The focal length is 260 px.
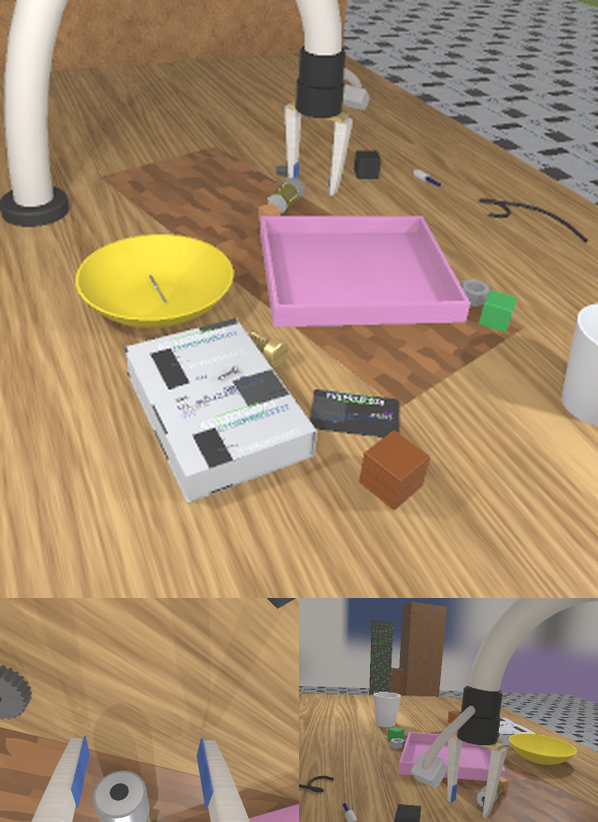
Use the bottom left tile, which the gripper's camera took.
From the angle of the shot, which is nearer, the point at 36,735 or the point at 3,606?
the point at 3,606

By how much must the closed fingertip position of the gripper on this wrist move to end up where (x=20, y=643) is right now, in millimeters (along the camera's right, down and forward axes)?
(-53, -50, -31)

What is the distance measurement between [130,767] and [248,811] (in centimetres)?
10.6

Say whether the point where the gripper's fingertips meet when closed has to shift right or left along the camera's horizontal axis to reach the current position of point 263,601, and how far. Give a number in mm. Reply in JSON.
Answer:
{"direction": "right", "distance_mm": 48}

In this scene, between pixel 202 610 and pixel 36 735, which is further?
pixel 36 735

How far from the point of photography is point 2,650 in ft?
0.388

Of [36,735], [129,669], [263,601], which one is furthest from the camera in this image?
[36,735]

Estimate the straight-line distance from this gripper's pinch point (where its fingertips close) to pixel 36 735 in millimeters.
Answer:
63

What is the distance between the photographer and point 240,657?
0.120 metres

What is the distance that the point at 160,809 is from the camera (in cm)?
20.6

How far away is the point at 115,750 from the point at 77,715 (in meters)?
0.033

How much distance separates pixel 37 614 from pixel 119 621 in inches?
1.31

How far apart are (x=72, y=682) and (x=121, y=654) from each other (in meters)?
0.029

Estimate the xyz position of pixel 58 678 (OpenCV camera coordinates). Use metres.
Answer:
(-0.044, -0.015, 0.128)

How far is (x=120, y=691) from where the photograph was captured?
0.133 m

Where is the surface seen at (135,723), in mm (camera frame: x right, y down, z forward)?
(-8, 8, 147)

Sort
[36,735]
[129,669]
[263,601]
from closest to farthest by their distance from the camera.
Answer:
1. [263,601]
2. [129,669]
3. [36,735]

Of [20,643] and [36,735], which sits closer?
[20,643]

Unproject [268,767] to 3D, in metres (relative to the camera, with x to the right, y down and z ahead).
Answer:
(0.077, 0.038, 0.172)

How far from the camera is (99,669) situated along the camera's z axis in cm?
12.5

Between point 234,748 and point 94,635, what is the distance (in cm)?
10.5

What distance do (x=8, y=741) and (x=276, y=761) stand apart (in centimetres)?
16.5

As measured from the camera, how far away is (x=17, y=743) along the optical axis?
158 mm

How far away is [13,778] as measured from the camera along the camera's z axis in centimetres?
18.1

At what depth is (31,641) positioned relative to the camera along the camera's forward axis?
0.115m

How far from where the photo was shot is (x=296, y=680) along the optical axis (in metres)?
0.127
